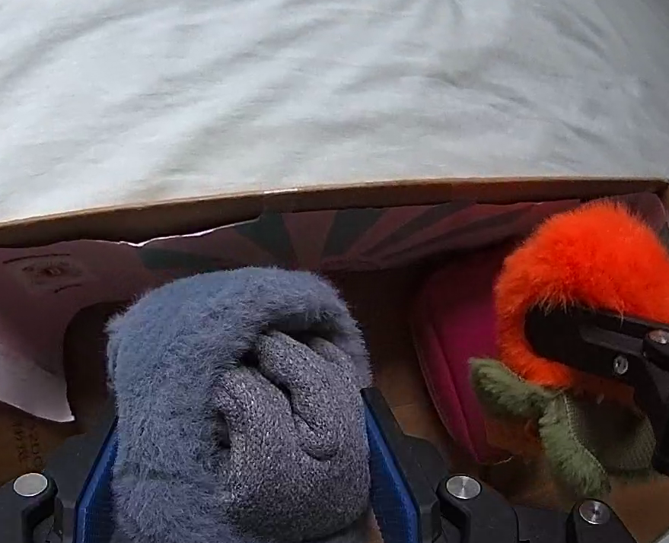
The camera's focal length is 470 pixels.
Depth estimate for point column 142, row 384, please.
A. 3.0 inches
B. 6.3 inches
A
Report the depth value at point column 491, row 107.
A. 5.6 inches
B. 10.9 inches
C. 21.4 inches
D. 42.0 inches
B
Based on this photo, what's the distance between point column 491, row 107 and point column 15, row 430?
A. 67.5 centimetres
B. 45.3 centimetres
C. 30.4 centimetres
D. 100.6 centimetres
C
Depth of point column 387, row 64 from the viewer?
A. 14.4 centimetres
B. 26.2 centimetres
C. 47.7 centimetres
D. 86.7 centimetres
B
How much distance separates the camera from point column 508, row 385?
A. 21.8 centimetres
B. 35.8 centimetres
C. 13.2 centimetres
C
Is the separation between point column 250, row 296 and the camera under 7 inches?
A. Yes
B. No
A
